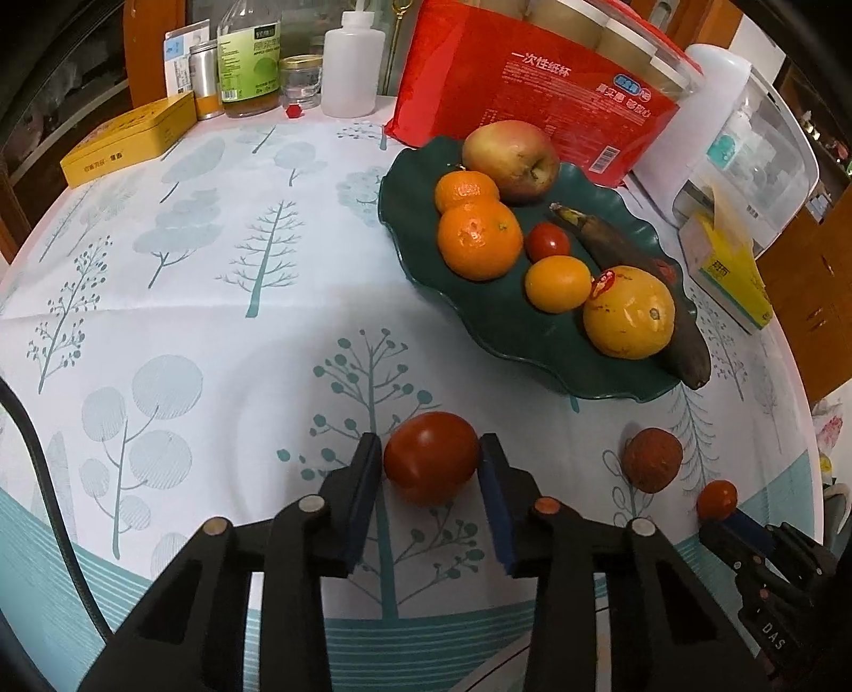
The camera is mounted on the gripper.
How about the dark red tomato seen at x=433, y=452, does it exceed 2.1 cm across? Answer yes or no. Yes.
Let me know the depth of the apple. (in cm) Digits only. 17.5
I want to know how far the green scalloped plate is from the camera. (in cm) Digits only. 16.4
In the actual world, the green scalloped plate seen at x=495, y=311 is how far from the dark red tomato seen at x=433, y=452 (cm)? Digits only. 8.6
